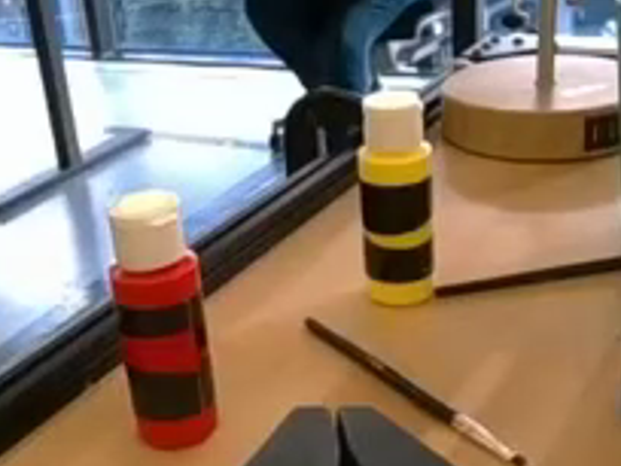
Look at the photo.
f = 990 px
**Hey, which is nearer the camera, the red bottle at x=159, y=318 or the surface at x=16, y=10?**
The red bottle at x=159, y=318.

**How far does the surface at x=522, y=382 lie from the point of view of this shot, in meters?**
0.414 meters.

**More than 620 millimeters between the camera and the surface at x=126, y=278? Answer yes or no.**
No.

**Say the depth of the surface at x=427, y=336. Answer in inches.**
17.8 inches.

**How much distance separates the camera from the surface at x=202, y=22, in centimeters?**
416.6 centimeters.

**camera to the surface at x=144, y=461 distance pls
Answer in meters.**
0.379 meters.

